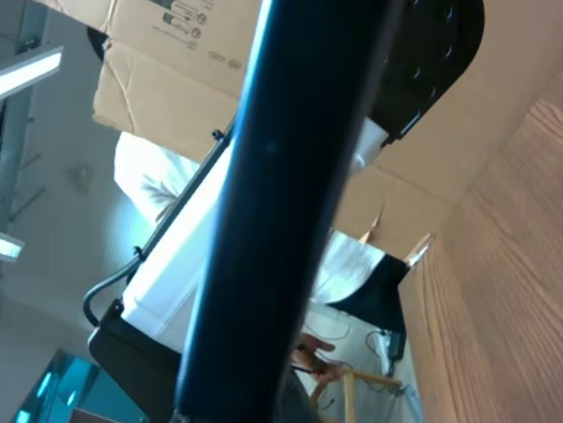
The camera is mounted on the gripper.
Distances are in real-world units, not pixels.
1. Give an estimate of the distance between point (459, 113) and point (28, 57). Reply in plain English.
I get 11.3 ft.
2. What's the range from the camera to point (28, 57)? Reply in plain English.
The depth is 10.9 ft.
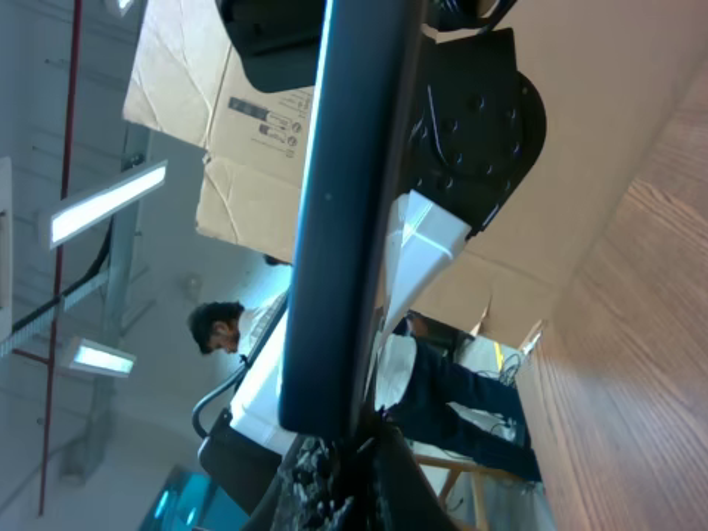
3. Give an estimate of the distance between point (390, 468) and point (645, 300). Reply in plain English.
I get 2.1 ft.
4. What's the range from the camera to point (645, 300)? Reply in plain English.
The depth is 2.0 ft.
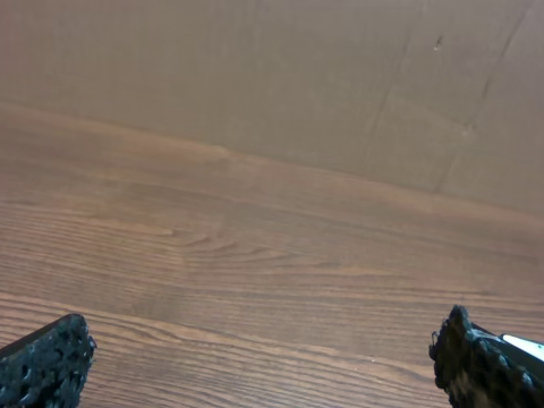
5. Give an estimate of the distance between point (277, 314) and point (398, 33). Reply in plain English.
I get 1.4 ft.
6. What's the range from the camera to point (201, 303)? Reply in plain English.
The depth is 1.0 ft.
